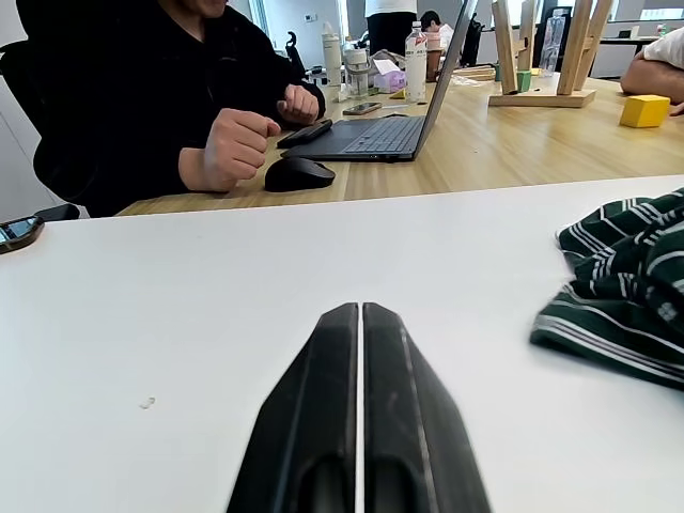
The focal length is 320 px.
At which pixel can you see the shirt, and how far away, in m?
[625, 290], 0.180 m

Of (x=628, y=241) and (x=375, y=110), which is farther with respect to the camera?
(x=375, y=110)

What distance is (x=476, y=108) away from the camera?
706mm

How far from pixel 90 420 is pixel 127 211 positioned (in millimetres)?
363

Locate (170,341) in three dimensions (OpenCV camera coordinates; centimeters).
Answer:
(-11.5, 4.1, 20.7)

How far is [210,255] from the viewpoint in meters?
0.290

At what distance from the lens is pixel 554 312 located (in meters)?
0.184

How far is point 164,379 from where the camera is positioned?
18.2 cm

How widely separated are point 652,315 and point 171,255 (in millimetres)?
346

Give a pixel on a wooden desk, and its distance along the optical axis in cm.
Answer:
(502,150), 46.6 cm

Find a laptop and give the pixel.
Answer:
(395, 119)

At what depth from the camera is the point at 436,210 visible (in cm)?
31.6

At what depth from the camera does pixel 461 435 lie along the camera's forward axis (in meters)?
0.057

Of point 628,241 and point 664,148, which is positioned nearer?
point 628,241

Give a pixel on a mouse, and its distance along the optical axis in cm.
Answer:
[300, 174], 42.2 cm

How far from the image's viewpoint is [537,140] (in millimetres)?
488

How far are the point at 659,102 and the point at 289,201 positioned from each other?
1.862 ft

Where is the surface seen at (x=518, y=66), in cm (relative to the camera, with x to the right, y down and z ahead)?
(37.2, -46.5, 71.3)

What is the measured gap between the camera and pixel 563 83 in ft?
2.088

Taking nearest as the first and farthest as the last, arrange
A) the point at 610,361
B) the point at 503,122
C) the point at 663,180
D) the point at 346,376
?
the point at 346,376, the point at 610,361, the point at 663,180, the point at 503,122

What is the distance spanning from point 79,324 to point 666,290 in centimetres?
35.6
